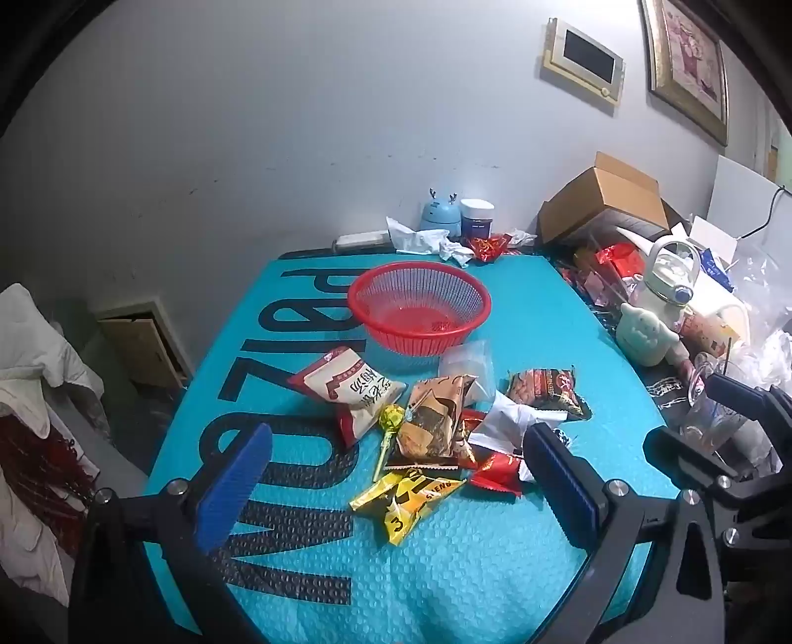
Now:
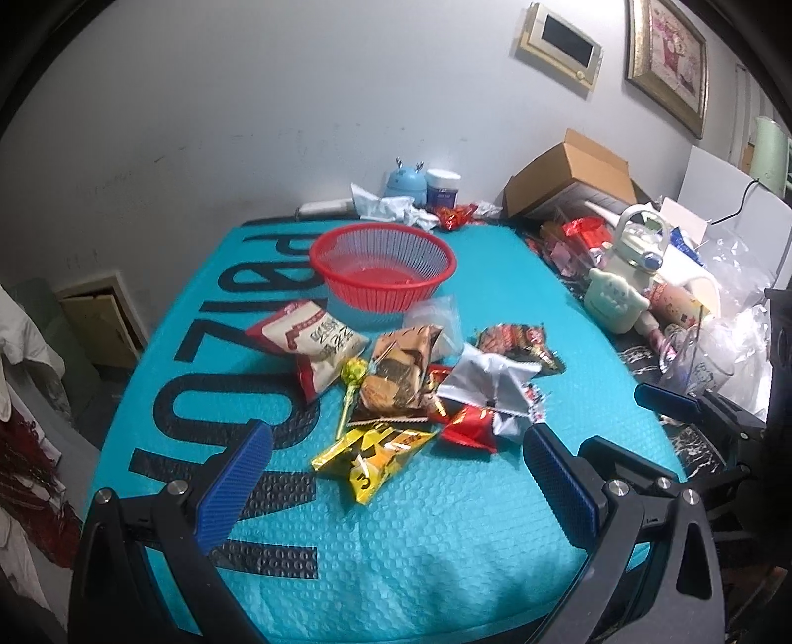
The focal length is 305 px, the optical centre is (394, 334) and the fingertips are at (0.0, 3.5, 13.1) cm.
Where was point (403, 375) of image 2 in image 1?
[437, 425]
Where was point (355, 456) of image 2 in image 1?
[390, 502]
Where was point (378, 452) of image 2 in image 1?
[411, 498]
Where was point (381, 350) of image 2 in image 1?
[417, 398]
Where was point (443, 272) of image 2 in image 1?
[478, 316]
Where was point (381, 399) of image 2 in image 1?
[416, 446]
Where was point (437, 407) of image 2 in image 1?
[468, 454]
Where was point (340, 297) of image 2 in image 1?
[378, 340]
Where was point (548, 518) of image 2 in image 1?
[565, 553]
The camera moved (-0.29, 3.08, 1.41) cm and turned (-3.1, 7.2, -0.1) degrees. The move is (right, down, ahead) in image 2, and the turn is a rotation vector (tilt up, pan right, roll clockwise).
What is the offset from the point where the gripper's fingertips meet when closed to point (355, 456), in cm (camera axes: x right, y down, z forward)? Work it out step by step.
Same point in image 1: (390, 502)
Lens distortion: too large to triangulate
Depth ≈ 18.8 cm
Right of the camera ≈ -2.6 cm
Down from the camera ≈ 8.0 cm
Offset = (right, down, depth) - fingertips = (-2.6, 8.0, 18.8) - (0.0, 3.5, 13.1) = (-2.6, 4.5, 5.7) cm
If I closed now, would that point be between the fingertips? no
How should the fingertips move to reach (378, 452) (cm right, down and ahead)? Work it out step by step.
Same point in image 1: (411, 498)
Lens distortion: too large to triangulate
Depth ≈ 19.3 cm
Right of the camera ≈ -1.1 cm
Down from the camera ≈ 7.8 cm
Offset = (right, down, depth) - fingertips = (-1.1, 7.8, 19.3) - (0.0, 3.5, 13.1) = (-1.1, 4.3, 6.2) cm
If I closed now, would that point be between the fingertips? no
